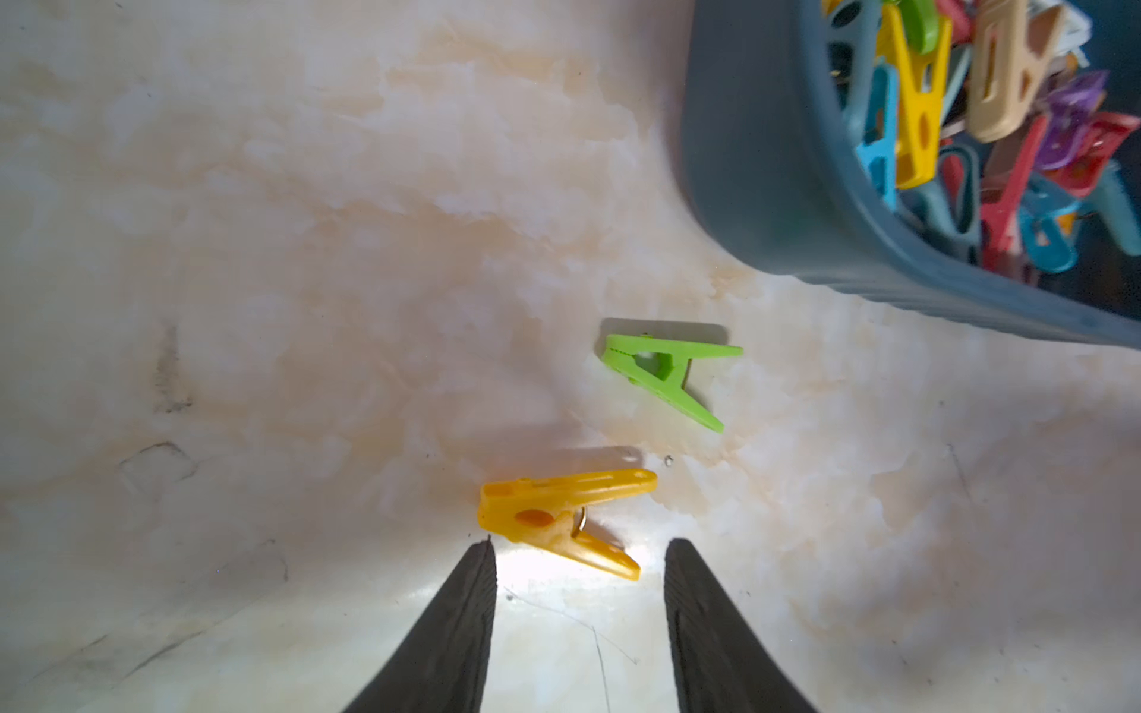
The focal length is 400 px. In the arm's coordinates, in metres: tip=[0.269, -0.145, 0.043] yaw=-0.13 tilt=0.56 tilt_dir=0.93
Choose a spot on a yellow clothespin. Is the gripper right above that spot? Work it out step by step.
Yellow clothespin: at (529, 508)
Spot straight below the gripper: (553, 535)
Gap right in the picture ≈ -0.007 m
Gap up in the picture ≈ 0.008 m
Picture right, in the arm's axes = (cos(yaw), sin(yaw)) = (cos(-0.13), sin(-0.13)) = (0.992, -0.130)
Picture up, in the arm's axes = (-sin(yaw), cos(yaw)) = (0.130, 0.992)
Move = gap right · picture right + gap up · picture up = -0.007 · (0.992, -0.130) + 0.008 · (0.130, 0.992) = (-0.006, 0.009) m
New position = tip + move = (0.269, -0.145) + (-0.006, 0.009) = (0.263, -0.136) m
Distance to move = √((-0.006)² + 0.009²) = 0.011 m
Lined up (within 0.02 m)? 0.011 < 0.02, so yes
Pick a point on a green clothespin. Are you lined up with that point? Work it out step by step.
Green clothespin: at (663, 382)
Spot straight below the gripper: (553, 535)
Gap right in the picture ≈ 0.036 m
Gap up in the picture ≈ 0.040 m
Picture right, in the arm's axes = (cos(yaw), sin(yaw)) = (cos(-0.13), sin(-0.13)) = (0.992, -0.130)
Picture up, in the arm's axes = (-sin(yaw), cos(yaw)) = (0.130, 0.992)
Move = gap right · picture right + gap up · picture up = 0.036 · (0.992, -0.130) + 0.040 · (0.130, 0.992) = (0.041, 0.035) m
New position = tip + move = (0.269, -0.145) + (0.041, 0.035) = (0.310, -0.110) m
Distance to move = √(0.041² + 0.035²) = 0.054 m
Lined up (within 0.02 m)? 0.054 ≥ 0.02, so no
